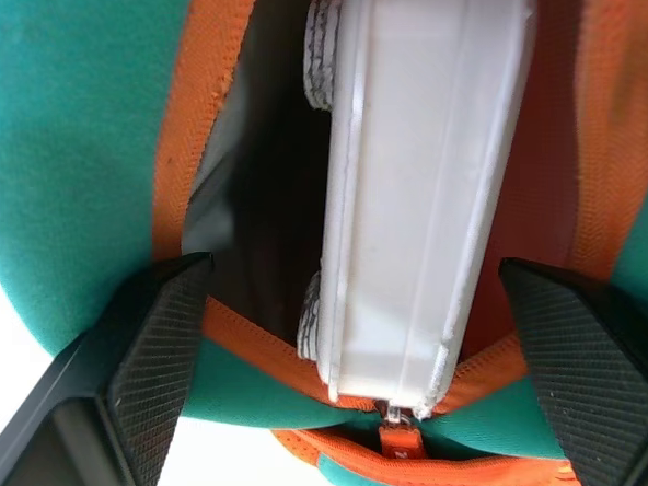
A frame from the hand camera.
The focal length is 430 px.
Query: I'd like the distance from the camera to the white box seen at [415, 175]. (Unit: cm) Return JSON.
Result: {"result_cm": 6.9}
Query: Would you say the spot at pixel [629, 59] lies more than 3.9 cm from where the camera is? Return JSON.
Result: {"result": true}
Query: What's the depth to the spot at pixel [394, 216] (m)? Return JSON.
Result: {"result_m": 0.072}
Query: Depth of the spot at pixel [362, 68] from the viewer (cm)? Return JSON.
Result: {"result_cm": 6.5}
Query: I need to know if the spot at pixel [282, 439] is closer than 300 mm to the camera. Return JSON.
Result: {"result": true}
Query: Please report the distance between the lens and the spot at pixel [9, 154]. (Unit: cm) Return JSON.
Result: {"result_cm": 6.3}
